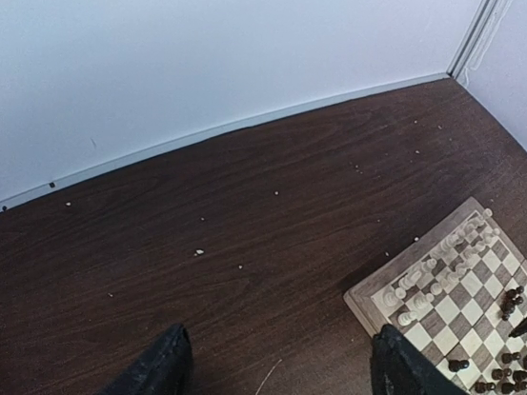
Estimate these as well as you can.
For the fingers to line up with the board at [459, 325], the hand should shift 0.229 m to the right.
To be level with the board, the gripper must still advance 0.168 m.
